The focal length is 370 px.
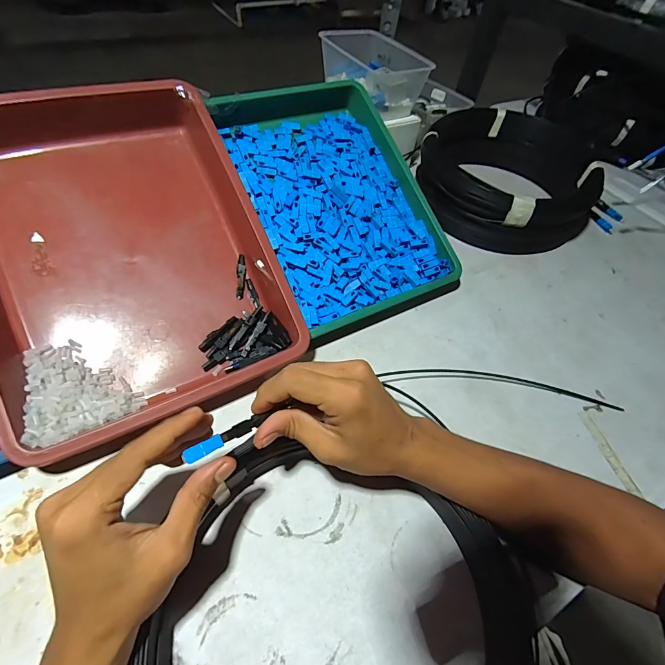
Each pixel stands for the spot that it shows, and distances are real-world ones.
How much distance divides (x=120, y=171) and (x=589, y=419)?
582 millimetres

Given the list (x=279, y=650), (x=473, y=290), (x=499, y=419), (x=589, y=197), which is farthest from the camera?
(x=589, y=197)

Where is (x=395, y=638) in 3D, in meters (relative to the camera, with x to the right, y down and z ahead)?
(0.045, 0.221, 0.267)

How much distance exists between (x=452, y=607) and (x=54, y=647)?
0.261 metres

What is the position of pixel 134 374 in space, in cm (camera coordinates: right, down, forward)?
(-19.8, 4.2, 37.0)

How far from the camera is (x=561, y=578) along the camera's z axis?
29.8 cm

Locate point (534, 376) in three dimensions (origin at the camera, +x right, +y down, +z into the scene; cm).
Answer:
(22.6, 4.9, 41.5)

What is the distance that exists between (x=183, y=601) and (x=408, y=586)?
169mm

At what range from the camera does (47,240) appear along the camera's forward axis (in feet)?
1.248

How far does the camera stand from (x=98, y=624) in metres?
0.199

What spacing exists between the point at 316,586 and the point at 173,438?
0.165 meters

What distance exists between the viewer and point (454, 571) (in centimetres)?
29.7

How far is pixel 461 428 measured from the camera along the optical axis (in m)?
0.372

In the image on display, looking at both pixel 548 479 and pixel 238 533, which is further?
pixel 238 533

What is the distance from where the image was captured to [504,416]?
38.4 centimetres

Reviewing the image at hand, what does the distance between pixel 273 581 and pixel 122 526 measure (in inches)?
5.28

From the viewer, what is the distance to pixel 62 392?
33.7 cm

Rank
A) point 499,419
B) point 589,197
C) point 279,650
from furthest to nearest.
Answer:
point 589,197, point 499,419, point 279,650

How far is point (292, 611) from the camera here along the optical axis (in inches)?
10.80

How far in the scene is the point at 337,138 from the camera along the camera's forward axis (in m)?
0.508

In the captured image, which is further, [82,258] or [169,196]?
[169,196]

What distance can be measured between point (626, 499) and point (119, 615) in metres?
0.340

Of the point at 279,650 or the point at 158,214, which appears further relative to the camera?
the point at 158,214
